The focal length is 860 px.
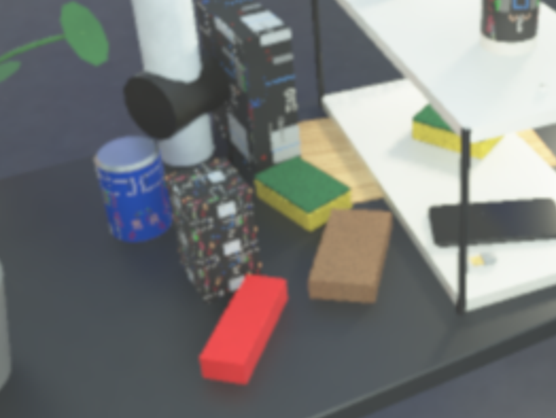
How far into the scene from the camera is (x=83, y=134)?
2521 mm

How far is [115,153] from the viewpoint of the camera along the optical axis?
3.427 feet

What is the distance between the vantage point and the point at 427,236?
1011 millimetres

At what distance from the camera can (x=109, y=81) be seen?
109.35 inches

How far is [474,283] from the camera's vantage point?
93.8 centimetres

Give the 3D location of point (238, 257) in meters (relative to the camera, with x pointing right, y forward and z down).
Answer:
(-0.042, 0.969, 0.053)

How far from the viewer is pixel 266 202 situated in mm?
1126

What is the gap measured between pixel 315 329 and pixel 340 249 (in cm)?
10.6

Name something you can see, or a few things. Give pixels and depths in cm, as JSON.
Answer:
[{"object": "block", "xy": [245, 329], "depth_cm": 90.2}, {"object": "sponge", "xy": [302, 192], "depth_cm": 108.0}, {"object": "can", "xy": [134, 189], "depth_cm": 103.6}]

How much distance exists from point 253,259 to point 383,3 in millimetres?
354

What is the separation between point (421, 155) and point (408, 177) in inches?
2.10

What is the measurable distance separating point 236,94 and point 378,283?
33.0 centimetres

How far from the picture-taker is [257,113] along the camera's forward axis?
111.8cm

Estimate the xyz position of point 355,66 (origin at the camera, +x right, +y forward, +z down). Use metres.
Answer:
(0.244, 2.724, -0.452)

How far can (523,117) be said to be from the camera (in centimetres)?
80.3
